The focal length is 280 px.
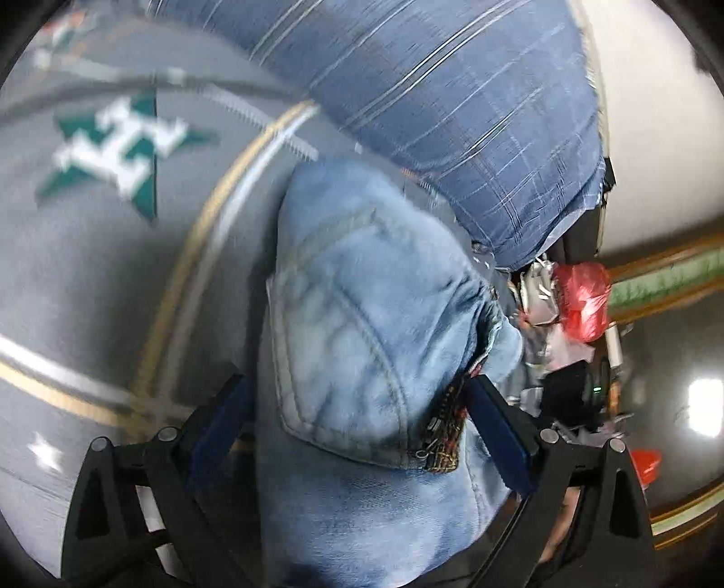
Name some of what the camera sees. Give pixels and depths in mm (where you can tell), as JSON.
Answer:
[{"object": "grey blanket", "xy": [91, 281]}, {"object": "pillow", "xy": [453, 113], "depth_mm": 299}, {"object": "plastic bag", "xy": [584, 299], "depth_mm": 628}, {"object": "jeans", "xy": [362, 326]}]

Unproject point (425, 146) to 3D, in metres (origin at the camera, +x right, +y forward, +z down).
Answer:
(0.093, 0.344, -0.215)

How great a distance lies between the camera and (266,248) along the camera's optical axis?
5.78 inches

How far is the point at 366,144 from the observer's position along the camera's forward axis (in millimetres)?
327

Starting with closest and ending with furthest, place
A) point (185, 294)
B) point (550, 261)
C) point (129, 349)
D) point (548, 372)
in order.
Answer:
point (129, 349) < point (185, 294) < point (548, 372) < point (550, 261)

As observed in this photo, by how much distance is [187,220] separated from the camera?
4.46 inches

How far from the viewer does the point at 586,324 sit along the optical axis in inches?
24.43

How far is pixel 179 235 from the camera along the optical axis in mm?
108

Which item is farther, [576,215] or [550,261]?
[550,261]

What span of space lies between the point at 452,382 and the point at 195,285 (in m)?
0.12

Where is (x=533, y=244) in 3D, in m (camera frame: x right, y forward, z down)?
(0.461, 0.623, -0.143)

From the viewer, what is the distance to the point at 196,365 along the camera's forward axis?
3.95 inches

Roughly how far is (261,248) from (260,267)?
1.2cm

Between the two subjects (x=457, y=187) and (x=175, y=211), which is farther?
(x=457, y=187)

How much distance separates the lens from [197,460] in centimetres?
6.1

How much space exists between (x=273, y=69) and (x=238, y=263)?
0.804 feet

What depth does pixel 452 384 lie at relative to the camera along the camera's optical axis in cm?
11.0

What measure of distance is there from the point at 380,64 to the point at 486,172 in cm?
25.7
